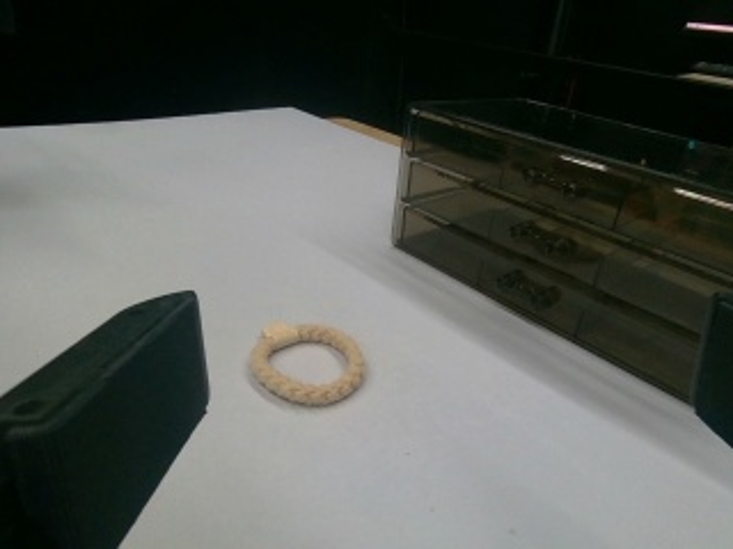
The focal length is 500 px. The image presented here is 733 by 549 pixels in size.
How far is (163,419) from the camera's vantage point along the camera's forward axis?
7.7cm

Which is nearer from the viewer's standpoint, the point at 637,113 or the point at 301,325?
the point at 301,325

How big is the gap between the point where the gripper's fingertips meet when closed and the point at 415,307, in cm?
19.1

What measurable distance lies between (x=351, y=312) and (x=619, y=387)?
0.494ft

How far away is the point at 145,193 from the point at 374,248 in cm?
20.6

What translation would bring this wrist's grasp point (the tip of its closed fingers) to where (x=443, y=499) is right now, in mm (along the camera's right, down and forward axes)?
(11, 78, 73)

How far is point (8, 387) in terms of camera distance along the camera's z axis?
0.728 ft

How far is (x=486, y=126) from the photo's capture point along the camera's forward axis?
286mm

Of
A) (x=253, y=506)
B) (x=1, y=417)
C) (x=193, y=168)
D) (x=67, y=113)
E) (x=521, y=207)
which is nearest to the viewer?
(x=1, y=417)

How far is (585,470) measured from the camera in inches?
7.84

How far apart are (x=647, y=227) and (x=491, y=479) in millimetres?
140

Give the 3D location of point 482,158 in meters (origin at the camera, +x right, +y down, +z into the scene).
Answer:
(0.070, -0.069, 0.294)

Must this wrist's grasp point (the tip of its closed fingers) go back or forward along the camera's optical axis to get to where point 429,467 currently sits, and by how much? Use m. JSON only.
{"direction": "forward", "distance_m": 0.086}

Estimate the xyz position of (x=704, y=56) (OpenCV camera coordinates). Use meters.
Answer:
(1.058, -0.686, 1.470)

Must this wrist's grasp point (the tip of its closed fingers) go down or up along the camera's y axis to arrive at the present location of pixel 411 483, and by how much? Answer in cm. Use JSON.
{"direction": "down", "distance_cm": 7.4}

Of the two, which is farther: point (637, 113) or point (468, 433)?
point (637, 113)

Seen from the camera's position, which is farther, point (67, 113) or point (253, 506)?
point (67, 113)

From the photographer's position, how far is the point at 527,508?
18.2 cm

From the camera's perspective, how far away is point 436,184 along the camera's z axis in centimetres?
32.6

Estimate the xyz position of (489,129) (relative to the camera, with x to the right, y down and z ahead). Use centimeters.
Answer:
(7.2, -8.5, 28.5)

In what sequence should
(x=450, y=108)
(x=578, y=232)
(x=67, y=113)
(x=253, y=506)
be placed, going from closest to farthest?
(x=253, y=506)
(x=578, y=232)
(x=450, y=108)
(x=67, y=113)

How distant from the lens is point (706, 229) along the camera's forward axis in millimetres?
211

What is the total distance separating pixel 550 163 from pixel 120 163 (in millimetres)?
406

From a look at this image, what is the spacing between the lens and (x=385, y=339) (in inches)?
10.67

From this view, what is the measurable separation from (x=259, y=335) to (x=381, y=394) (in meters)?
0.076

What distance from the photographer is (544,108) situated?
0.390 m

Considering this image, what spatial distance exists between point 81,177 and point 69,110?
22.5cm
